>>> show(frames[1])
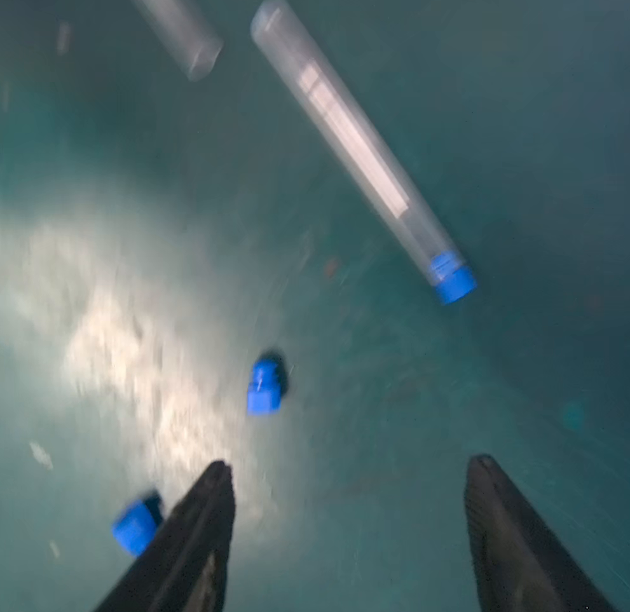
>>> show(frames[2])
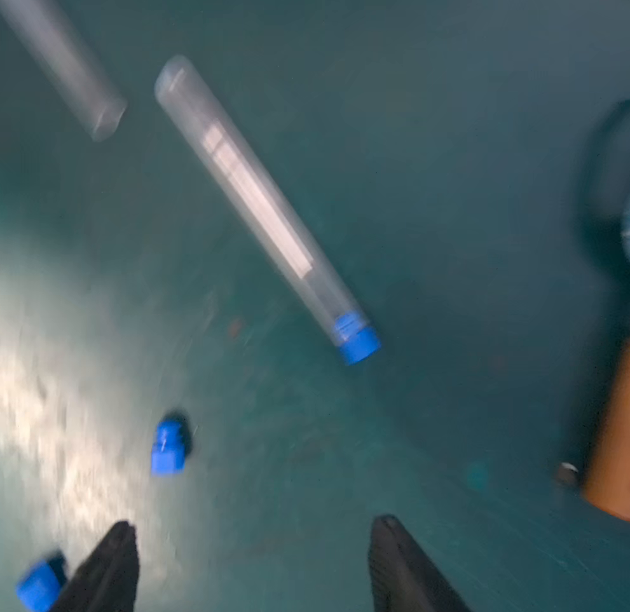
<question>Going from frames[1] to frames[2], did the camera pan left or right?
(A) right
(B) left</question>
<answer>(A)</answer>
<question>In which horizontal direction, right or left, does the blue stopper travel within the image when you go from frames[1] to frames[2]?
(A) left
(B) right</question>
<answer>(A)</answer>
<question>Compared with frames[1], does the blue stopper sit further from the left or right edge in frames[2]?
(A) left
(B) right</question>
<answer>(B)</answer>
